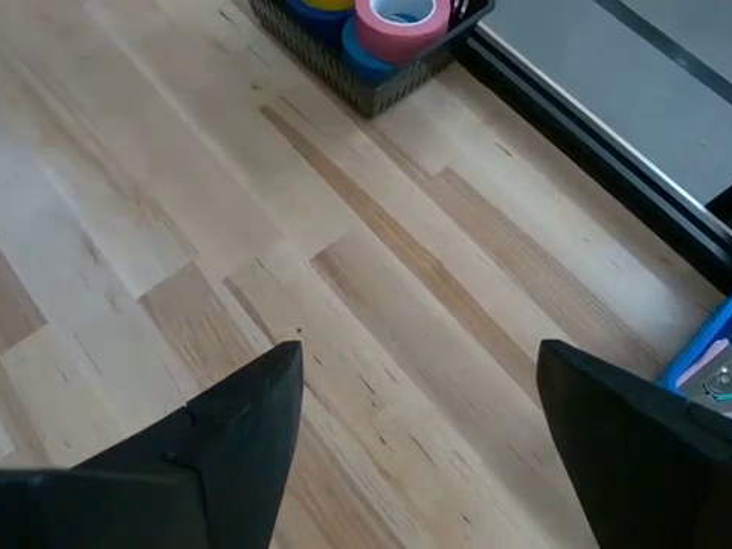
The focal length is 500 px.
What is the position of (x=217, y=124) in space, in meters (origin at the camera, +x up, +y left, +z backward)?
(0.102, 0.100, -0.335)

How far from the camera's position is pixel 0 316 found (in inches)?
11.07

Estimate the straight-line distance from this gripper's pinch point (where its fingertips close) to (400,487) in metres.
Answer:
0.17

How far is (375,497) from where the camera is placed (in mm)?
252

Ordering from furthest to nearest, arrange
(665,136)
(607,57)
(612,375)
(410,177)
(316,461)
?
(607,57)
(665,136)
(410,177)
(316,461)
(612,375)

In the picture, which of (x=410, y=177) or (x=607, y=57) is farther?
(x=607, y=57)

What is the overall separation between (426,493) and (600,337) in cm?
13.6

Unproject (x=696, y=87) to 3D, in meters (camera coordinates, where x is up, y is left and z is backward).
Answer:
(0.583, -1.030, -1.493)

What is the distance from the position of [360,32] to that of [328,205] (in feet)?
0.37

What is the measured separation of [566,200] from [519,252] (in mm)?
53

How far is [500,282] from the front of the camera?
0.30 m

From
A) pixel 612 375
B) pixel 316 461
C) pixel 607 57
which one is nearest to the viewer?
pixel 612 375

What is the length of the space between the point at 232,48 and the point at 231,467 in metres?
0.36

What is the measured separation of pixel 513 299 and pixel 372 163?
126mm

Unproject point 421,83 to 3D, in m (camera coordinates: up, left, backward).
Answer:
(0.136, -0.040, -0.350)

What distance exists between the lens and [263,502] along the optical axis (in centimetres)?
8.0

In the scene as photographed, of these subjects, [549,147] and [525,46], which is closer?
[549,147]

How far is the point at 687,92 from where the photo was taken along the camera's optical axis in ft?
4.87

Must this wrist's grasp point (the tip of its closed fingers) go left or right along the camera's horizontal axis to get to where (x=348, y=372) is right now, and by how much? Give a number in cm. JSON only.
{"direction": "left", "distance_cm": 2.3}

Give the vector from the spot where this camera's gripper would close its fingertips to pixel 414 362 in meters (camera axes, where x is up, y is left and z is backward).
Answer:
(-0.031, -0.014, -0.170)

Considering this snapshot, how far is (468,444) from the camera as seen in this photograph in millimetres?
263

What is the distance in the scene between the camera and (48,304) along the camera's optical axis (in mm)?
285

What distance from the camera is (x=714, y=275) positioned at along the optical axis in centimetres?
29.9

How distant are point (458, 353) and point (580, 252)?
10.5 cm

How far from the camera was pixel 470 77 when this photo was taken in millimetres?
358

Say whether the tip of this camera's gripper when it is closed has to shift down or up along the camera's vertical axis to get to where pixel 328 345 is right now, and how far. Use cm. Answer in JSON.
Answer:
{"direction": "down", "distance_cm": 2.2}
